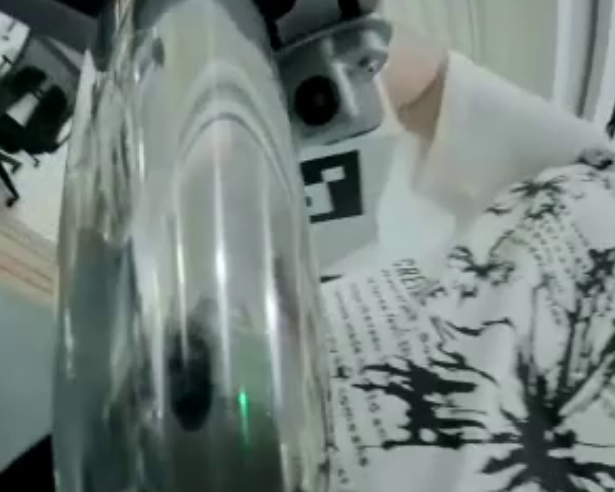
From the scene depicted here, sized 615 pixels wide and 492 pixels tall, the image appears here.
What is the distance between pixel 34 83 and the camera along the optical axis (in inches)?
43.89

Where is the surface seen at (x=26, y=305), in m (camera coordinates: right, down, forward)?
(-1.091, 0.194, 0.920)

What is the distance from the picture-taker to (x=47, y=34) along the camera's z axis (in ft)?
3.47

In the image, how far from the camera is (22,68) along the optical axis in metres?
1.06

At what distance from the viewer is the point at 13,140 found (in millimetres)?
1163

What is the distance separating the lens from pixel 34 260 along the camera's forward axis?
4.020 feet

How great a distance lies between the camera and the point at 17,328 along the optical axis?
815 mm

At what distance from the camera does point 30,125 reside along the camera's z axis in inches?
46.16

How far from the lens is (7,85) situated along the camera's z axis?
1.05 metres

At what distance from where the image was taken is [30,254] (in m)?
1.23
